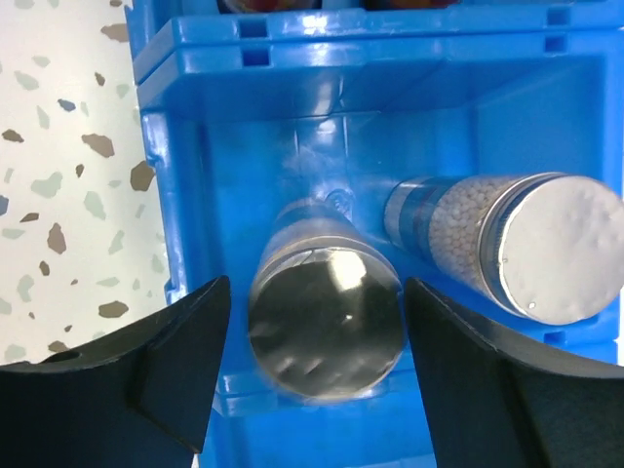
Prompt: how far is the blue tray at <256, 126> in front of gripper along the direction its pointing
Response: approximately 15cm

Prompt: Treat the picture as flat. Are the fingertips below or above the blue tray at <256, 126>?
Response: below

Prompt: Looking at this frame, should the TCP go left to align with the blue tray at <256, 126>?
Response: yes

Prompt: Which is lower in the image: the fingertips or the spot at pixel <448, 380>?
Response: the spot at pixel <448, 380>

